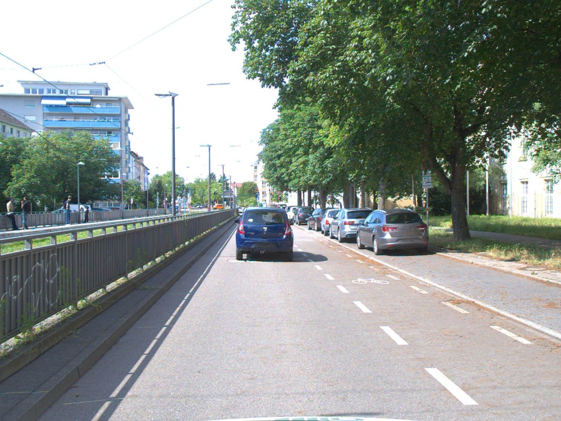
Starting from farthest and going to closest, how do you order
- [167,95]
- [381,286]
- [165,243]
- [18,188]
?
1. [18,188]
2. [167,95]
3. [165,243]
4. [381,286]

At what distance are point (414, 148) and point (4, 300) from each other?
17.0 meters

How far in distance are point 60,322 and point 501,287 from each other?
806 cm

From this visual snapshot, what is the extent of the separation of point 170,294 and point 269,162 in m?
67.5

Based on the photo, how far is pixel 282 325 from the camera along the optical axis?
7.48 meters

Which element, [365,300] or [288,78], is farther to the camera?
[288,78]

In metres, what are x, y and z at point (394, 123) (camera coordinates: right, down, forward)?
(4.20, -3.04, 20.71)

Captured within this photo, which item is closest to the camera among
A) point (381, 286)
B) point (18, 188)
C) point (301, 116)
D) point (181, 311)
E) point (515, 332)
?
point (515, 332)

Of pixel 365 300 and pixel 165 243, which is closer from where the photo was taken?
pixel 365 300

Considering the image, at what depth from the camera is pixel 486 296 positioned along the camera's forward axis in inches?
391

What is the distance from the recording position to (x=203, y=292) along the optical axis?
1030 centimetres

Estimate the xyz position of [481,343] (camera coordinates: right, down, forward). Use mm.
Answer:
(2336, 1474, 6556)

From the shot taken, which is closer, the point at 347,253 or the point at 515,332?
the point at 515,332

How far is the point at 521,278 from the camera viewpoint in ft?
39.3

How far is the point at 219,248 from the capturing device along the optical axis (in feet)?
68.1

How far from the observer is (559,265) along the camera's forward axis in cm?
1329

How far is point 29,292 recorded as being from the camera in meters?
5.54

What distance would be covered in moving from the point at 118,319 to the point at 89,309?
36 centimetres

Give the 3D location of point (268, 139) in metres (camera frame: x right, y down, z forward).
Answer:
(-1.71, -9.25, 77.61)

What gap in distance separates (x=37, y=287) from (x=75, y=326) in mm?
757

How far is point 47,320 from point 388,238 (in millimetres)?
13621

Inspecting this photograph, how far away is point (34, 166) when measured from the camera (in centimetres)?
5729

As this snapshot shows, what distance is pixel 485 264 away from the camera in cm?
1454
